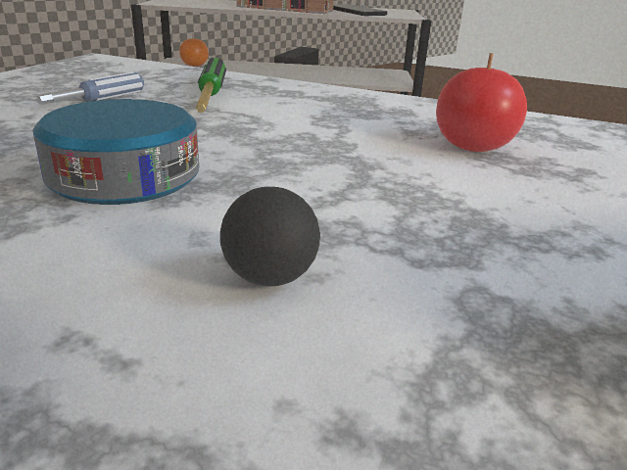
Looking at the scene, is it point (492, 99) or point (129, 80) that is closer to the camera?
point (492, 99)

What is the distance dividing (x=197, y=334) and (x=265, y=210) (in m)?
0.051

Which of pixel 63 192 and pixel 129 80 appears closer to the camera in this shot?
pixel 63 192

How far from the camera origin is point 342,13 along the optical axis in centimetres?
112.9

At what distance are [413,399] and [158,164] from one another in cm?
17.7

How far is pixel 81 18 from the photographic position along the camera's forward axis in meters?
2.653

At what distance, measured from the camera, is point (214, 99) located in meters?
0.469

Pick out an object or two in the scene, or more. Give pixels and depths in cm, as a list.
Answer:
- can (117, 150): 26.0 cm

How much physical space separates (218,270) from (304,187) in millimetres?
98

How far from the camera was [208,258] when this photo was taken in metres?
0.235

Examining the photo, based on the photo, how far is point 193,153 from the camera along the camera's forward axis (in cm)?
29.7

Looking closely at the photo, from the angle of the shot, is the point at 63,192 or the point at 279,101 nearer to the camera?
the point at 63,192

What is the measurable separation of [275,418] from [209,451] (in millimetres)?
21

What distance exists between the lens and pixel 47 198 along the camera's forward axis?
0.280m

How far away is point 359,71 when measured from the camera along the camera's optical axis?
4.194 ft

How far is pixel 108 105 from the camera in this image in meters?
0.313

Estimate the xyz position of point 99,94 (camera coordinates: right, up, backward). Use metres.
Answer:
(-0.177, 0.116, -0.441)

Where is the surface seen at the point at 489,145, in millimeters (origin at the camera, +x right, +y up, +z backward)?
(117, 60, -357)
